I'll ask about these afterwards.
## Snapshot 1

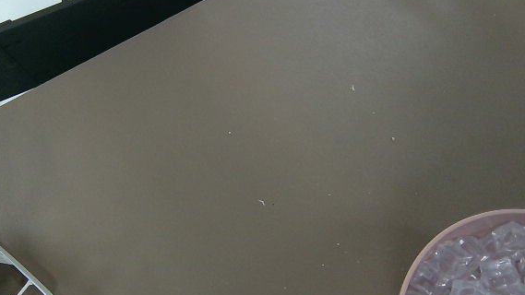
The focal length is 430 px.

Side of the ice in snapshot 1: right.
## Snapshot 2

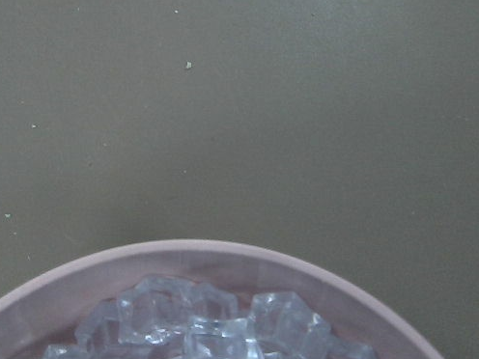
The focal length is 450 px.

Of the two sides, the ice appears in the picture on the left.
